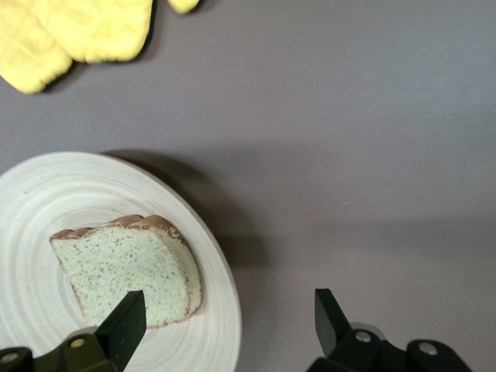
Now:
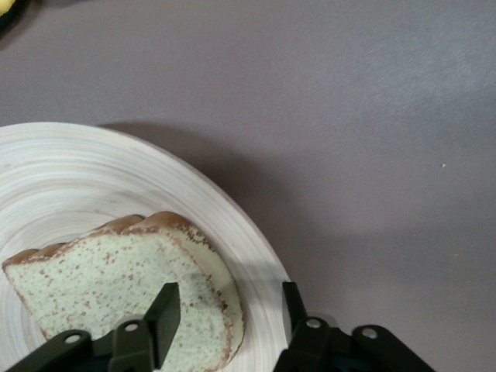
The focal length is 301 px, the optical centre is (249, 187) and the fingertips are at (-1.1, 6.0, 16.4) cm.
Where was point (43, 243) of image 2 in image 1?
[76, 226]
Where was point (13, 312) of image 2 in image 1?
[52, 270]
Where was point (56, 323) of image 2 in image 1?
[81, 280]
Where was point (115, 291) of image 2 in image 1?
[120, 263]
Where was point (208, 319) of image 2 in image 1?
[177, 288]
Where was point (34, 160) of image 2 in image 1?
[75, 173]
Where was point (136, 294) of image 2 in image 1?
[133, 266]
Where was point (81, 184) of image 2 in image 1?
[103, 191]
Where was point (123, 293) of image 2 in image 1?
[125, 265]
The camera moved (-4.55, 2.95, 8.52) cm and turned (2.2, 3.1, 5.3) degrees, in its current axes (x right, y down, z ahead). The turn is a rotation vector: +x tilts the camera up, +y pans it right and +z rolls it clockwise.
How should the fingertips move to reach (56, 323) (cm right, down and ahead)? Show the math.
Match in image 1: (81, 280)
Lens distortion: small, but the point shifts too little to triangulate reliably
Depth ≈ 19.3 cm
Right of the camera ≈ -12.6 cm
Down from the camera ≈ 8.9 cm
Offset = (right, down, depth) - fingertips = (-12.6, 8.9, 19.3) - (-1.1, 6.0, 16.4) = (-11.5, 2.9, 2.9) cm
If I closed now, would that point be between the fingertips? no
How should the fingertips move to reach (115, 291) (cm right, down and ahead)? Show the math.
Match in image 1: (120, 263)
Lens distortion: small
With the camera's turn undone = (120, 263) rotated by (-2.2, -3.1, -5.3) degrees = (107, 290)
Shift in x = 107 - 115 = -8 px, too small to triangulate
Depth ≈ 18.0 cm
Right of the camera = (x - centre x) · depth / focal length = (115 - 249) · 18.0 / 301 = -8.0 cm
Down from the camera = (y - centre y) · depth / focal length = (291 - 187) · 18.0 / 301 = 6.2 cm
Offset = (right, down, depth) - fingertips = (-8.0, 6.2, 18.0) - (-1.1, 6.0, 16.4) = (-6.9, 0.2, 1.6) cm
If I closed now, would that point be between the fingertips? no
